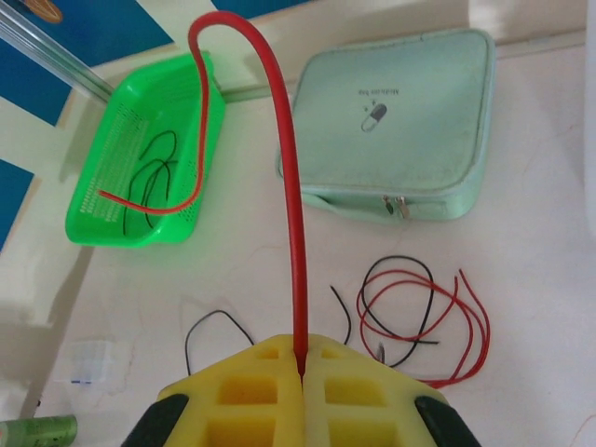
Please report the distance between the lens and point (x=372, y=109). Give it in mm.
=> 459 millimeters
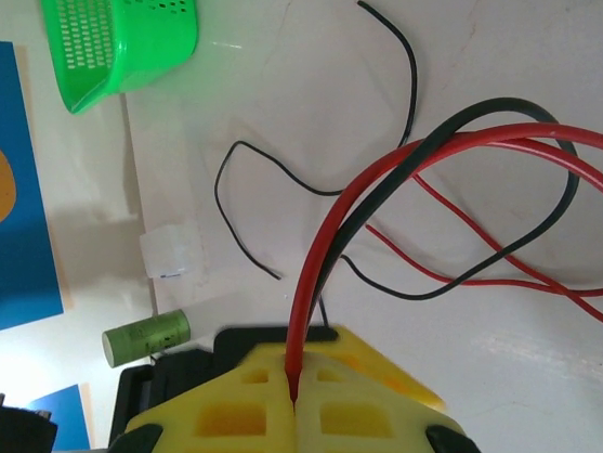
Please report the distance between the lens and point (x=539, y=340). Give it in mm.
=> 223 millimeters
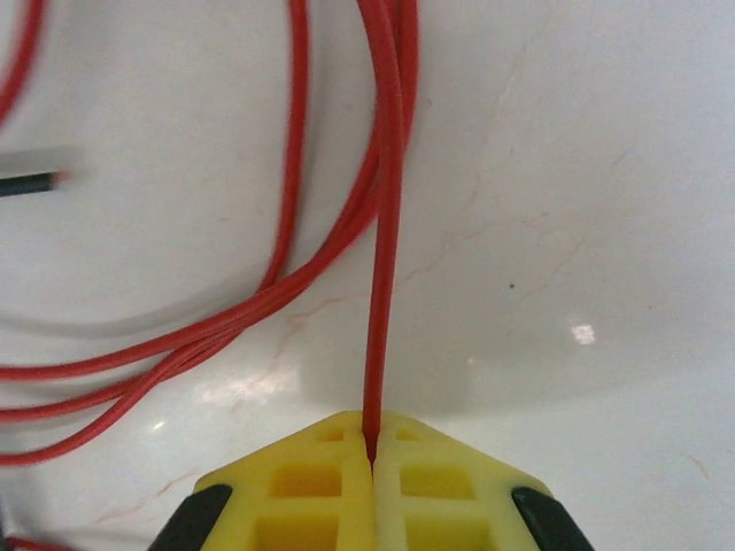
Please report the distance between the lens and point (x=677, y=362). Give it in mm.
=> 90 millimeters
